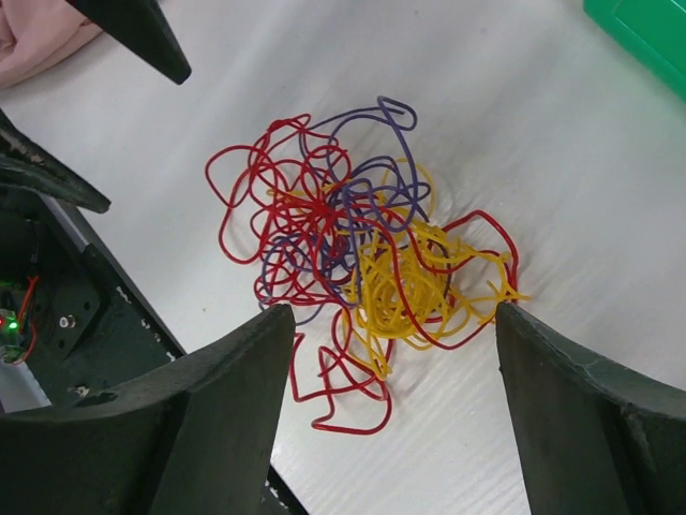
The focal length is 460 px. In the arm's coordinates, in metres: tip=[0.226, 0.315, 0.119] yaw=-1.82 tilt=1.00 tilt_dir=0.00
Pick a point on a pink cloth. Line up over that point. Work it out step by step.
Pink cloth: pixel (9, 37)
Where the gripper would land: (465, 303)
Offset right in the image ≈ -0.367 m
Offset up in the image ≈ 0.211 m
Image right, in the arm's axes = (cos(yaw), sin(yaw)) = (cos(-1.82), sin(-1.82)) = (-0.247, -0.969)
Image up, in the arm's axes = (-sin(yaw), cos(yaw)) = (0.969, -0.247)
Move = offset right × image right + offset up × image up = -0.367 × (-0.247, -0.969) + 0.211 × (0.969, -0.247) = (0.295, 0.304) m
Target = tip + move = (0.226, 0.315) + (0.295, 0.304) = (0.521, 0.619) m
Distance to move = √(0.295² + 0.304²) = 0.424 m
Already lined up (within 0.02 m)? 0.424 ≥ 0.02, so no
